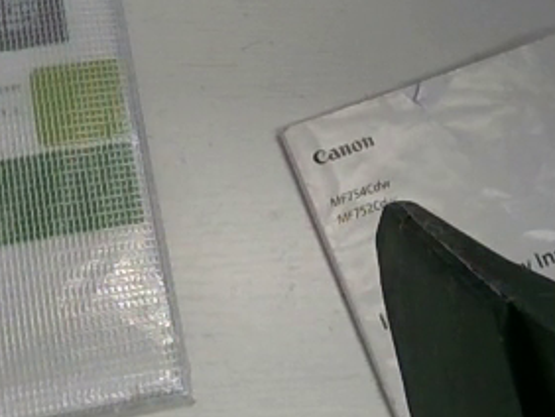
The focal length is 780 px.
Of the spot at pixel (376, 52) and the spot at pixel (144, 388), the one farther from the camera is the spot at pixel (376, 52).
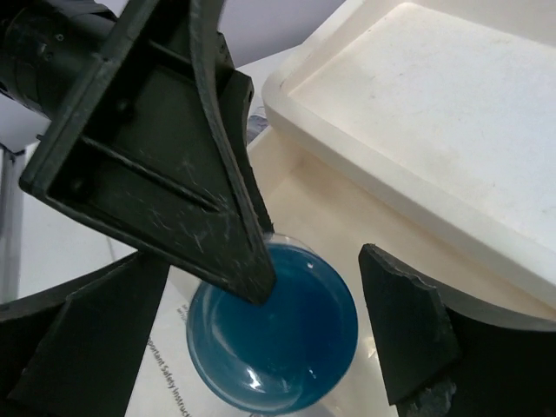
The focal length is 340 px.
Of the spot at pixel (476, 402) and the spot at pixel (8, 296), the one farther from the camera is the spot at pixel (8, 296).
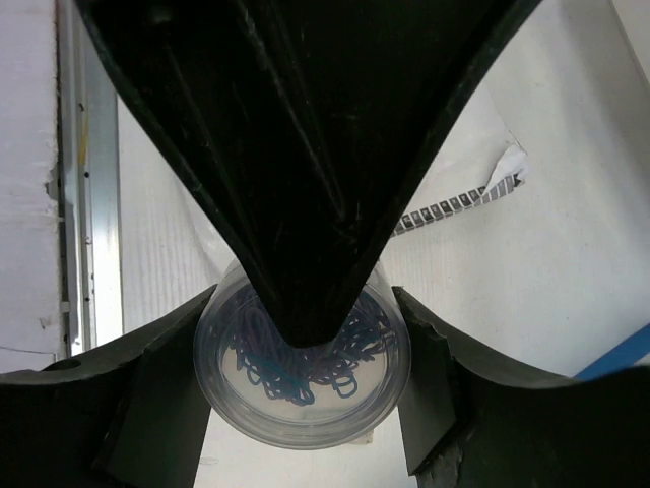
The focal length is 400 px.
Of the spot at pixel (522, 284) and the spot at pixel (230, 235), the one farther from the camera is the spot at pixel (522, 284).
